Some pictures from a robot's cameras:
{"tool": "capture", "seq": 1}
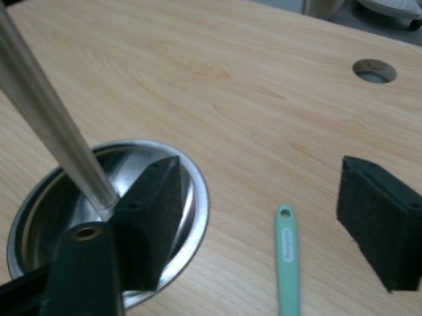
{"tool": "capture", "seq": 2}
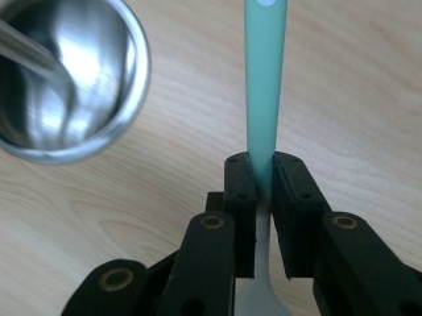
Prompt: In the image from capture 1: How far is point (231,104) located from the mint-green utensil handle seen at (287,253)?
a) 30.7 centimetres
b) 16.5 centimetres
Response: b)

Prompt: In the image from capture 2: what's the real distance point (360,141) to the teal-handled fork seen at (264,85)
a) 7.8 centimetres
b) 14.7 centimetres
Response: b)

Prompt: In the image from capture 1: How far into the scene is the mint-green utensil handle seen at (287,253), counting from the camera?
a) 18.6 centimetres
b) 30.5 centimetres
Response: a)

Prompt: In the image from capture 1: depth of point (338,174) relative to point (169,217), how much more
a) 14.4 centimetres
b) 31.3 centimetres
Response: a)

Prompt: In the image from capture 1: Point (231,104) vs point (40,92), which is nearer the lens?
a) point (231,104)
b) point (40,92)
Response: b)

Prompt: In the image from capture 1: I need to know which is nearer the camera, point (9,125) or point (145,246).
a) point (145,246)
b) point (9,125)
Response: a)

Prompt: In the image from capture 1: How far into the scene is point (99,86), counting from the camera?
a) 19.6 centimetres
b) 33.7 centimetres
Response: b)

